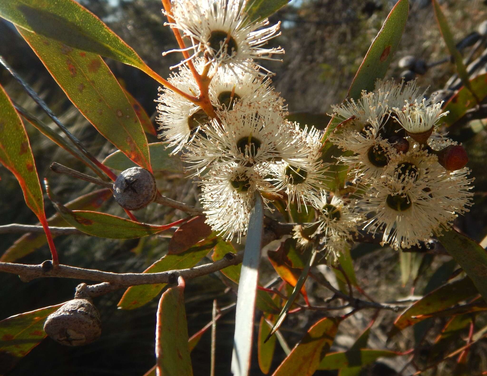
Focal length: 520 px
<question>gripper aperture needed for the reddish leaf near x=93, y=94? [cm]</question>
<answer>1.2 cm</answer>
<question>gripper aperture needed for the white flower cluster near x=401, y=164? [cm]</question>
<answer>2.5 cm</answer>
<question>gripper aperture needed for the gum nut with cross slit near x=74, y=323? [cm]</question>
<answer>1.1 cm</answer>
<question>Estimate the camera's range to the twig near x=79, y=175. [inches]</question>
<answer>4.7 in</answer>
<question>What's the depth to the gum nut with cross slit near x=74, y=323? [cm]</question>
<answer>10.3 cm</answer>
